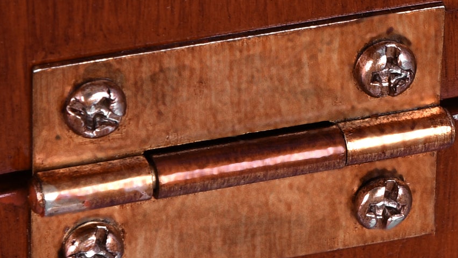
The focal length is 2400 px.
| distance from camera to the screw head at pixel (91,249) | 8in. |
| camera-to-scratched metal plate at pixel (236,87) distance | 8in. |
